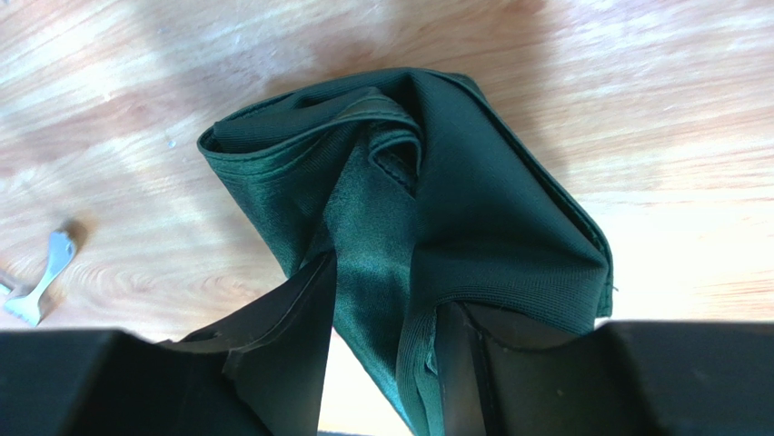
To protect a centred gripper from the silver fork at 23,306, on which side should a bumper pad go, left or right?
(1) right (2) left
=> (2)
If you were moving the silver fork at 23,306 instead, would you move it left or right, as the camera sees it, to put it dead centre?
(1) left (2) right
=> (2)
